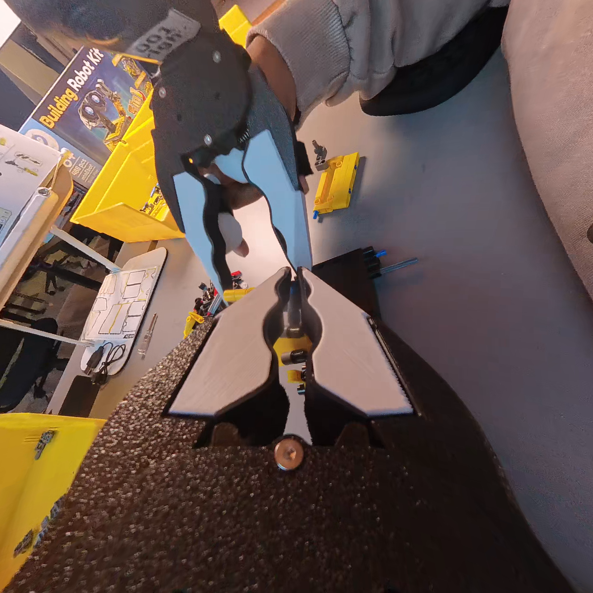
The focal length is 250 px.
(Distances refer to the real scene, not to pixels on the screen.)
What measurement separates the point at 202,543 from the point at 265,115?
7.27 inches

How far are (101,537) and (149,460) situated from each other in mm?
14

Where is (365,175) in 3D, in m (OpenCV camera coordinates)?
(0.072, -0.126, 0.260)

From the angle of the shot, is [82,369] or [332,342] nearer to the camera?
[332,342]

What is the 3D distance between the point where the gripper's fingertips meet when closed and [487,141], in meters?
0.20

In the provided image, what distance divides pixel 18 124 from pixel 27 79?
0.09m

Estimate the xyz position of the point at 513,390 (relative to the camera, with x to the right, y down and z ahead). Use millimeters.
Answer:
(120, 52, 138)

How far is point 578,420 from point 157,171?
0.943ft

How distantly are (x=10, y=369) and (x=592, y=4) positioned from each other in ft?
7.98

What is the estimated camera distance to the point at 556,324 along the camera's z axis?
0.454 ft

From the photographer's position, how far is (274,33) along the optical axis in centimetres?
18.6

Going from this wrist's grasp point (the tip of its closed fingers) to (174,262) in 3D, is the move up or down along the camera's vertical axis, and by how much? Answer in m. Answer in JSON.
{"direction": "up", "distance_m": 0.043}

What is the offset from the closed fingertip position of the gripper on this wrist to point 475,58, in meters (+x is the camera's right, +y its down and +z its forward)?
(0.163, -0.202, 0.074)

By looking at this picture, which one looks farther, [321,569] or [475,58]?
[475,58]

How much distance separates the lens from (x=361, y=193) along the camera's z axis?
0.25 metres

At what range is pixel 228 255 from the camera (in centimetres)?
34.0

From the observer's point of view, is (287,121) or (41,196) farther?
(41,196)

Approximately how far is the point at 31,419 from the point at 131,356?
120mm

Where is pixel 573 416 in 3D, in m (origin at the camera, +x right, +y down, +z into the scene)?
(0.136, 0.059, 0.122)

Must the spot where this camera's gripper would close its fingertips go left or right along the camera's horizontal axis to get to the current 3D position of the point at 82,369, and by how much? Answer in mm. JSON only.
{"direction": "left", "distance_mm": 377}

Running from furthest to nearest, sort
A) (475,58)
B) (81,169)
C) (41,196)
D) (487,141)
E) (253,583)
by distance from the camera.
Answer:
(81,169), (41,196), (475,58), (487,141), (253,583)

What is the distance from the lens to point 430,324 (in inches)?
6.80

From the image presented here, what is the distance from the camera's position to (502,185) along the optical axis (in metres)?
0.18

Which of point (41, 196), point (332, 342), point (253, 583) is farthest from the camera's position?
point (41, 196)

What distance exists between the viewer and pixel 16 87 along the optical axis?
18.41 inches

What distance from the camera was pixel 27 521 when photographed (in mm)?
338

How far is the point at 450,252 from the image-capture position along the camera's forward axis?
0.18 metres
